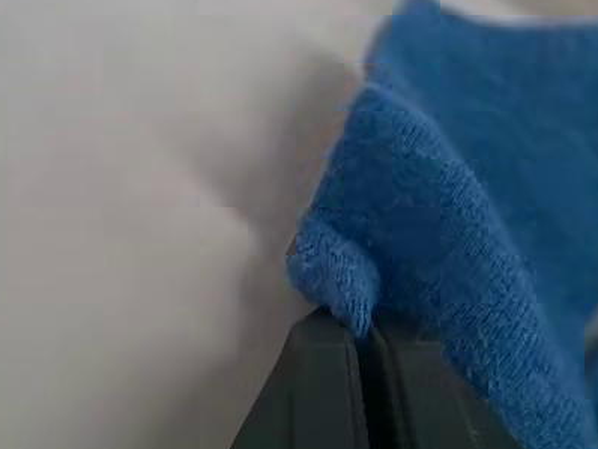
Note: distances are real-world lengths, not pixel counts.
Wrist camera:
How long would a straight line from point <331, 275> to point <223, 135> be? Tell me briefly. Close to 1.9 in.
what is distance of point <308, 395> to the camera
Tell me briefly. About 2.6 in from the camera.
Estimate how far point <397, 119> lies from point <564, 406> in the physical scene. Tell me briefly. About 2.1 in apart.
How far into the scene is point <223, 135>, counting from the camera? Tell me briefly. Looks like 4.9 in.
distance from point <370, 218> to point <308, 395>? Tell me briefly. I'd say 1.6 in.
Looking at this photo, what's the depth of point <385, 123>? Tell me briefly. 4.0 in from the camera.
